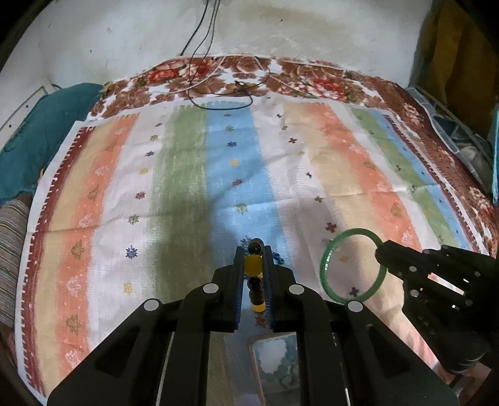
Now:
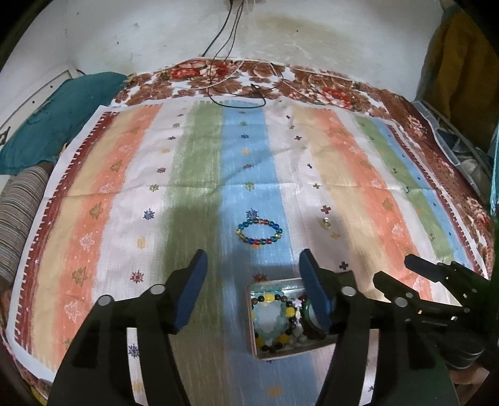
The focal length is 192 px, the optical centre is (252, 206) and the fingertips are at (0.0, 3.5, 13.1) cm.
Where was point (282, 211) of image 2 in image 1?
[281, 236]
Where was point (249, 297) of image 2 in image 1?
[251, 347]
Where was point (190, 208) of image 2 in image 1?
[176, 242]
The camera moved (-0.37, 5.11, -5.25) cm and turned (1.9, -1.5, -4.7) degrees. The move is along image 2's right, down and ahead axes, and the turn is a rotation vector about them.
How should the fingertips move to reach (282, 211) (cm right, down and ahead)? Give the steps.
Match in image 1: (281, 236)
Lens distortion: small
Corrected for the turn = (281, 236) rotated by (-1.9, 1.5, 4.7) degrees = (283, 245)
Parallax in y = 245 - 211 = 34 px
Pixels from centre = 245 - 206 = 39 px
Depth = (focal length * move down - pixels from centre * move ahead) / parallax = (192 * 5.11 - 39 * (-5.25)) / 34 = (981.12 - (-204.75)) / 34 = 1185.87 / 34 = 34.9 cm
Right of the camera = (x - centre x) * depth / focal length = (282 - 252) * 34.9 / 192 = 5.5 cm
Down from the camera = (y - centre y) * depth / focal length = (211 - 206) * 34.9 / 192 = 0.9 cm
Offset = (right, down, depth) - fingertips = (5.5, 0.9, 34.9) - (0.0, 3.5, 13.1) = (5.5, -2.6, 21.8) cm
Between the fingers? no
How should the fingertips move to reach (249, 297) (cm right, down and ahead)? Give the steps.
Match in image 1: (251, 347)
Lens distortion: too large to triangulate
Estimated depth ~ 19.6 cm
Right of the camera ~ -0.4 cm
Down from the camera ~ 10.2 cm
Offset = (right, down, depth) - fingertips = (-0.4, 10.2, 19.6) - (0.0, 3.5, 13.1) = (-0.4, 6.7, 6.5) cm
Between the fingers? no
